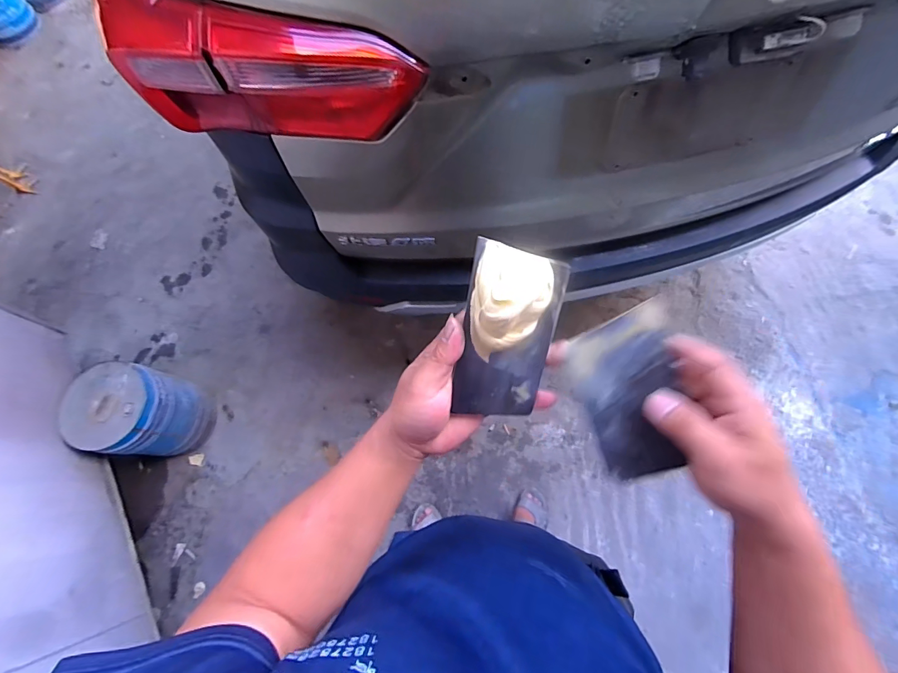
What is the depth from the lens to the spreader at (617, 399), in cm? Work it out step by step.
Edge pixels: (614, 317), (650, 475)
Real span parallel to the image plane ≈ 12.2 cm
Span in pixels = √((650 - 614)² + (475 - 317)²) = 162 px
Focal length ≈ 410 px
Distance from the camera = focal length × real span / span in pixels = 410 × 12.2 / 162 = 30.9 cm
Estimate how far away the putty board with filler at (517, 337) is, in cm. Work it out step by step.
Edge pixels: (516, 247), (486, 416)
Real span parallel to the image plane ≈ 12.8 cm
Span in pixels = √((516 - 486)² + (416 - 247)²) = 172 px
Distance from the camera = focal length × real span / span in pixels = 410 × 12.8 / 172 = 30.5 cm
